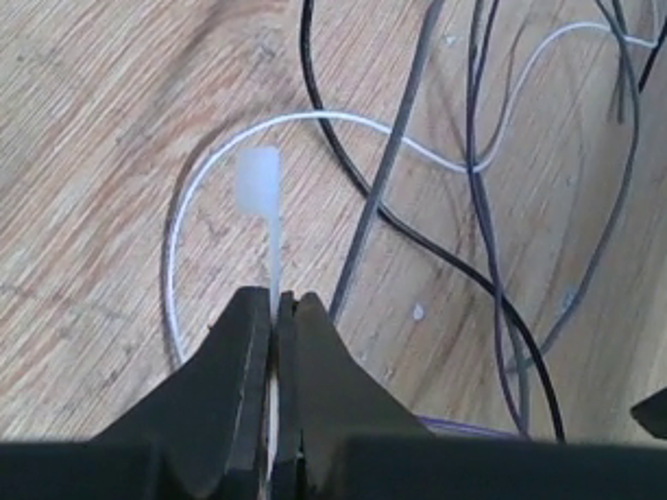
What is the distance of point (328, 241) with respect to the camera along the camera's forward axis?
0.783ft

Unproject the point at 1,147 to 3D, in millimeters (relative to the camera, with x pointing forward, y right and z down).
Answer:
(173, -69, -21)

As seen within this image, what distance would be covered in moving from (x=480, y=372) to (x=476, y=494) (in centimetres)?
25.5

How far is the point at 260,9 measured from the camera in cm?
22.7

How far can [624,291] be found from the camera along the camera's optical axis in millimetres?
357

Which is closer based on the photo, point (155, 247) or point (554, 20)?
point (155, 247)

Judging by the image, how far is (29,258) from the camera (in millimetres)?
175

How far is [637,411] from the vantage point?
0.868 ft

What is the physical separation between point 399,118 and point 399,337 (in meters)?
0.07

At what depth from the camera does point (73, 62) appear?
186mm

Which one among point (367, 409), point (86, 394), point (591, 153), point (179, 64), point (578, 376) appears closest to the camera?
point (367, 409)

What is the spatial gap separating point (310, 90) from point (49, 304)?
9.7cm

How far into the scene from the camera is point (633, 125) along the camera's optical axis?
14.81 inches

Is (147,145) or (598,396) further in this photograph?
(598,396)

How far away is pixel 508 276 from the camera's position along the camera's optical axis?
299 millimetres

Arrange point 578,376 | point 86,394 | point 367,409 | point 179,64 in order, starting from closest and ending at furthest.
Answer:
point 367,409
point 86,394
point 179,64
point 578,376

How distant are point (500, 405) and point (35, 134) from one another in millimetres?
180

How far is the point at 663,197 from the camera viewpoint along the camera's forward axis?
390 millimetres

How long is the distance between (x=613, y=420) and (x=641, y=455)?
1.070ft

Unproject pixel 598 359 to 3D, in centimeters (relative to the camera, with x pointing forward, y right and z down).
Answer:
(33.8, 10.1, 4.2)

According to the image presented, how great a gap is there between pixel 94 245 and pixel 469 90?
0.15 metres

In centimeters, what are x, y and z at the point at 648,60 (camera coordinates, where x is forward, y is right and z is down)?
(39.1, 14.1, -8.6)

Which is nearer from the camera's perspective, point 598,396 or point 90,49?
point 90,49
